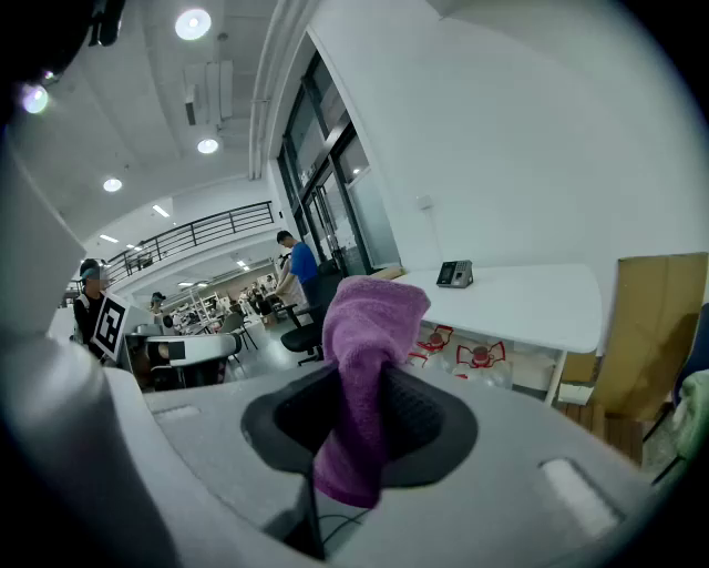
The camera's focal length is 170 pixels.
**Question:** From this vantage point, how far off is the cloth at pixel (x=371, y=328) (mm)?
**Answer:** about 99 mm

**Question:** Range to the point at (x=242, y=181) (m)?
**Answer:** about 4.446 m

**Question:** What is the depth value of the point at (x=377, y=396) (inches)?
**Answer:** about 3.5 in

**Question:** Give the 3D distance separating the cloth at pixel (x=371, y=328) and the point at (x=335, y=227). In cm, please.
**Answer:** about 300.3 cm

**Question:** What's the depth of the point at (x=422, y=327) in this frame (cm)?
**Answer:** about 102.5 cm

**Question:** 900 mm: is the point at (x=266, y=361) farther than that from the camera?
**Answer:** yes

